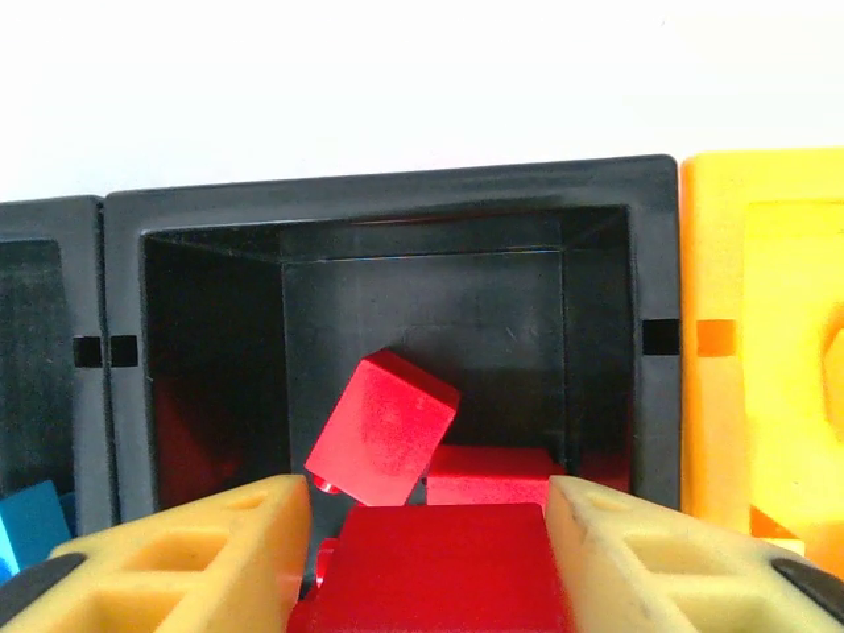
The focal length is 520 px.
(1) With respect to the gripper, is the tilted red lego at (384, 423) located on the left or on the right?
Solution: Left.
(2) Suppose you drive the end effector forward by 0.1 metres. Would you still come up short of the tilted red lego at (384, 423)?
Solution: No.
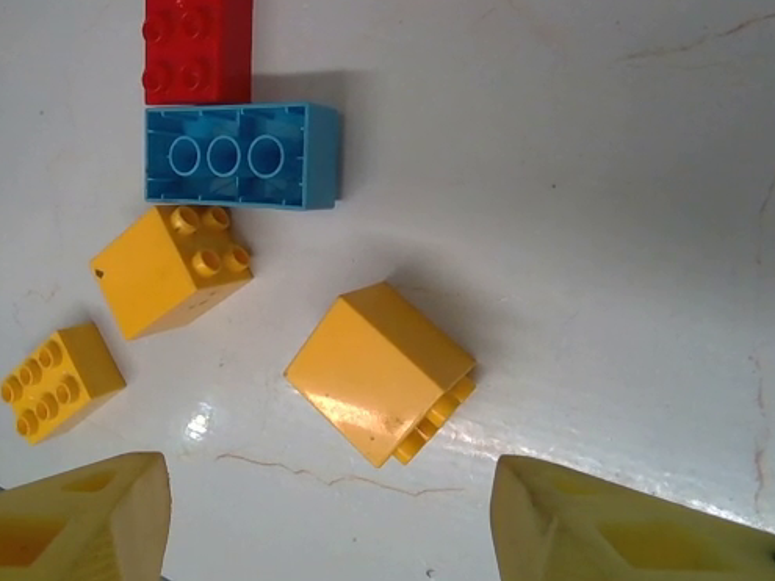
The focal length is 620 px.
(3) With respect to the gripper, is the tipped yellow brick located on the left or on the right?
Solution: Right.
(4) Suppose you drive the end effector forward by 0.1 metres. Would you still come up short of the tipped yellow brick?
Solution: No.
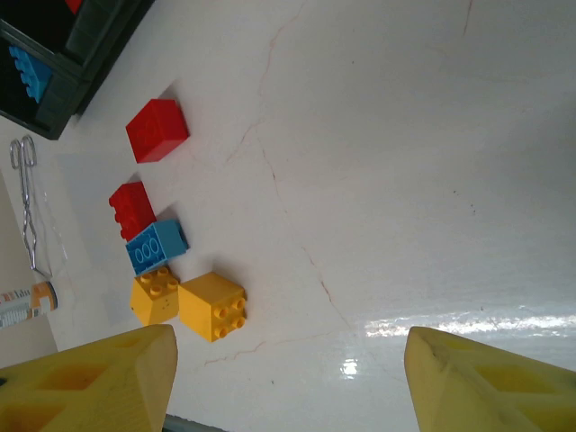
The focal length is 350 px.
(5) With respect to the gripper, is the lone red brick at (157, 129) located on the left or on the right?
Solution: Left.
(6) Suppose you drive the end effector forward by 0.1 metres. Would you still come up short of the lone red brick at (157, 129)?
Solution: Yes.
